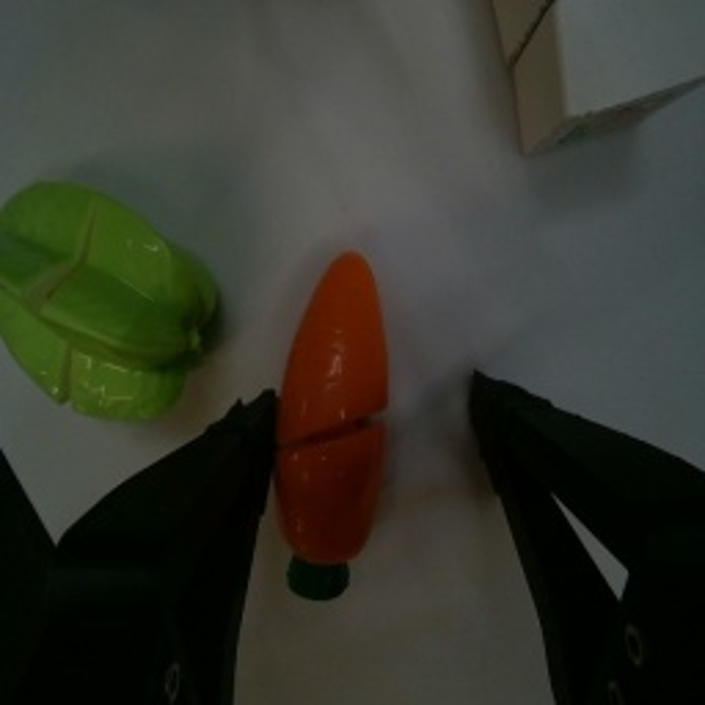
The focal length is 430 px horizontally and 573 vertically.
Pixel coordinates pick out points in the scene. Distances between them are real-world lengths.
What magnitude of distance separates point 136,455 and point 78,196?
7.6 centimetres

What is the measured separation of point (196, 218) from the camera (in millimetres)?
155

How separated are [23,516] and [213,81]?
15.1 cm

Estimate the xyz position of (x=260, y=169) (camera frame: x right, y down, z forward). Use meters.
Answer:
(-0.032, -0.048, 0.151)

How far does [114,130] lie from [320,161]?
7.7 centimetres

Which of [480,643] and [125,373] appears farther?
[480,643]

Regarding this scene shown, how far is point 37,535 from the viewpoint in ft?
0.576

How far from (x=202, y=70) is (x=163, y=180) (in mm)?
32

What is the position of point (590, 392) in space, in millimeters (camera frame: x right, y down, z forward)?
(80, 10, 144)

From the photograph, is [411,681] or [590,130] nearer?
[590,130]

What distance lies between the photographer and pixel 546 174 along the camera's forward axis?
14.0 centimetres

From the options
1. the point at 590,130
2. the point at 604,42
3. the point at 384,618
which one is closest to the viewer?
the point at 604,42

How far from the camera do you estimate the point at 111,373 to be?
0.123m

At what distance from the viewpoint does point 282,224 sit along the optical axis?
0.499ft

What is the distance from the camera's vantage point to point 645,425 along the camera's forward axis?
5.66 inches

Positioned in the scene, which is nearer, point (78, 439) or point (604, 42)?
point (604, 42)

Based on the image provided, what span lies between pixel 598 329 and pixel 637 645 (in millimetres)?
88

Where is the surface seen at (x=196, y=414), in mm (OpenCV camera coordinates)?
(-58, 17, 162)

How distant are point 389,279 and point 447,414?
0.133 ft

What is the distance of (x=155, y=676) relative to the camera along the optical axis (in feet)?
0.222

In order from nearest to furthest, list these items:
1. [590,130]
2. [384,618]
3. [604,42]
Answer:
1. [604,42]
2. [590,130]
3. [384,618]

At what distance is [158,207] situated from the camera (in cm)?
15.6

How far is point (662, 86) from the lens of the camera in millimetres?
100
